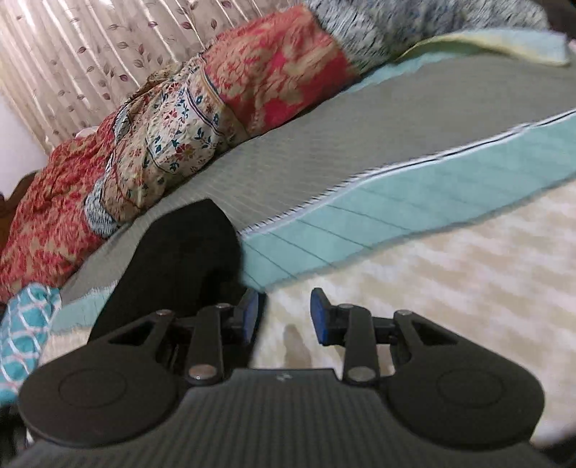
In camera coordinates, the spot at pixel (288, 48) has a depth of 303 mm.
In camera coordinates, the spot at pixel (136, 57) has a depth of 746 mm.
The distance separating the spot at pixel (370, 130) and the spot at pixel (293, 171) is roughly 89 mm.
From the spot at pixel (151, 171) to the spot at pixel (511, 256) it is 439 mm.
As far as I can tell, the spot at pixel (288, 48) is 303 mm from the camera.
The range offset of the spot at pixel (151, 171) beyond the spot at pixel (511, 256) is 265 mm.
